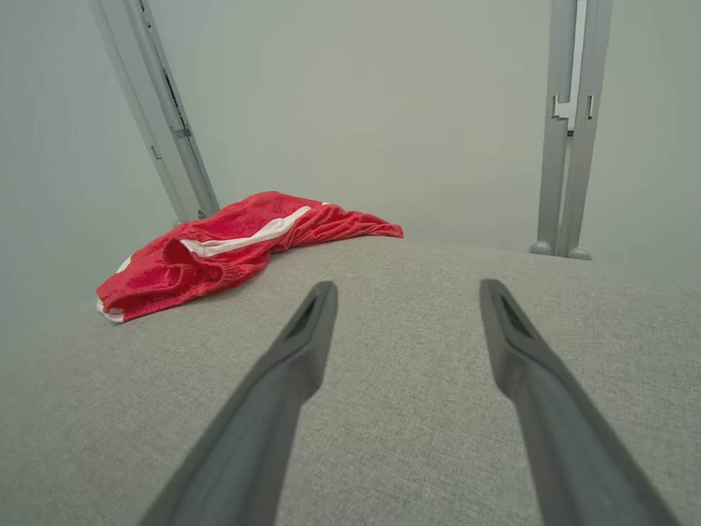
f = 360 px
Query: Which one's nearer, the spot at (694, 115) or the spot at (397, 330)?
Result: the spot at (397, 330)
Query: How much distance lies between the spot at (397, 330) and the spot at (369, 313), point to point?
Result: 0.040 m
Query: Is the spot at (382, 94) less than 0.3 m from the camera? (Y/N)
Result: N
